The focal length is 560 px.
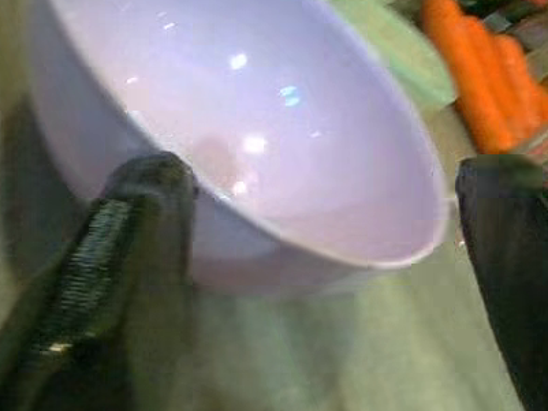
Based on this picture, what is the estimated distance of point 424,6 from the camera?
0.476 m

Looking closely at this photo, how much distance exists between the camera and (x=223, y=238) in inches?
4.58

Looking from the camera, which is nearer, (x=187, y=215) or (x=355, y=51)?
(x=187, y=215)

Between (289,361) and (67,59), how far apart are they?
115 mm

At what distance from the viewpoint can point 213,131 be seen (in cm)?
21.1

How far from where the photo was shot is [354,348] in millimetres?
204

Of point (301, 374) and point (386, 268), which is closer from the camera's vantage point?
point (386, 268)

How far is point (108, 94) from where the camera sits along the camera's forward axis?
0.105 metres

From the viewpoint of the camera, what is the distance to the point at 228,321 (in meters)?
0.173

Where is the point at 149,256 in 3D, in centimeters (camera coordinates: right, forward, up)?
(-1.5, 7.0, -0.6)

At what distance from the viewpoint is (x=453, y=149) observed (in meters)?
0.380

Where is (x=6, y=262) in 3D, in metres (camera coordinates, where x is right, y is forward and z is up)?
(-0.065, 0.137, -0.014)

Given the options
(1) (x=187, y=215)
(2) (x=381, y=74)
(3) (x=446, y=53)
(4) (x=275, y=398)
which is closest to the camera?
(1) (x=187, y=215)

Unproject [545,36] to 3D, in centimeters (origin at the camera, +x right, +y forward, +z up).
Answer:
(27.8, 55.4, 17.3)

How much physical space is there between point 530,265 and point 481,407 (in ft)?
0.612

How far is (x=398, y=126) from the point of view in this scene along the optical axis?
0.206 metres

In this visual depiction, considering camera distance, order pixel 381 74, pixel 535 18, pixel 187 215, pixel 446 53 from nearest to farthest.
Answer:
pixel 187 215 < pixel 381 74 < pixel 446 53 < pixel 535 18

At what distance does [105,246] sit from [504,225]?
0.187ft

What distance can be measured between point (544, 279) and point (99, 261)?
5.6cm

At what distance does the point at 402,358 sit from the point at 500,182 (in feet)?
0.493

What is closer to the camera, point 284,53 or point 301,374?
point 301,374

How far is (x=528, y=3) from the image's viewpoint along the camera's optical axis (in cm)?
52.8

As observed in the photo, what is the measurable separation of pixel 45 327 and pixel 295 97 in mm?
173
